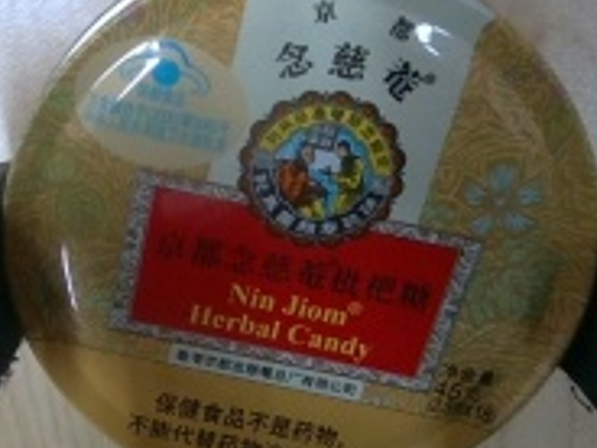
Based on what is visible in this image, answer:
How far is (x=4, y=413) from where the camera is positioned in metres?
0.122

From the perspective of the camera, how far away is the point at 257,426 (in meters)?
0.082

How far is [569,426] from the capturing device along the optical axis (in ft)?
0.420

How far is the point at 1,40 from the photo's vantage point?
0.312 feet

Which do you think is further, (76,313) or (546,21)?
(546,21)

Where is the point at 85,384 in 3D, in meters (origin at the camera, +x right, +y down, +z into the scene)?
(-0.024, 0.018, 0.079)

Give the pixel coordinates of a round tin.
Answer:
[303, 215]

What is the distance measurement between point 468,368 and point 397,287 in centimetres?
1.3

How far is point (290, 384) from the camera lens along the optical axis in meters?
0.080

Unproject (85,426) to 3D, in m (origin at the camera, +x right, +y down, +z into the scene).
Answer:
(-0.038, 0.036, 0.124)

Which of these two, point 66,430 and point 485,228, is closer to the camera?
point 485,228

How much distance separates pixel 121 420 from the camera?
0.080 meters

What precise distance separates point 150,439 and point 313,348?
0.022 metres

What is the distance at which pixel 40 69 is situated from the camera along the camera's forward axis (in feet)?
0.319

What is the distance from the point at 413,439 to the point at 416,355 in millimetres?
11

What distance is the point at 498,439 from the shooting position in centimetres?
12.8

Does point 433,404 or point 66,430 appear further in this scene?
point 66,430

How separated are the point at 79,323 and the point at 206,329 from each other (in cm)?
1.4
